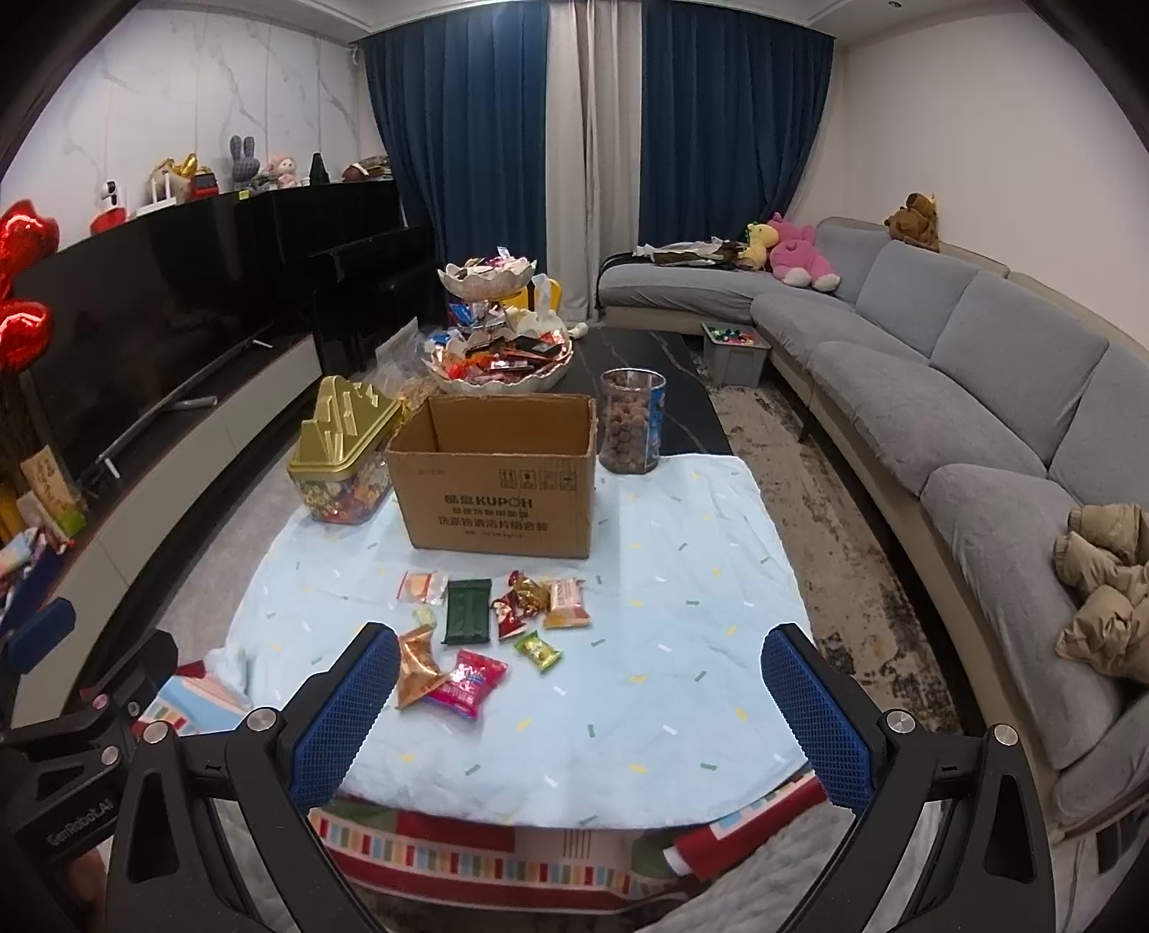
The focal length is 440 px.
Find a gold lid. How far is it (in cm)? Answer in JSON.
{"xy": [352, 416], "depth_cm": 57.2}
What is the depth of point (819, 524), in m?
1.158
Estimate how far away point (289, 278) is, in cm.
147.9
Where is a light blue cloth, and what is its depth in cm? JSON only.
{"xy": [688, 575], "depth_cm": 51.2}
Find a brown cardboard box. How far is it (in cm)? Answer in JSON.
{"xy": [485, 474], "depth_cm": 46.4}
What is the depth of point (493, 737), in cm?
35.6
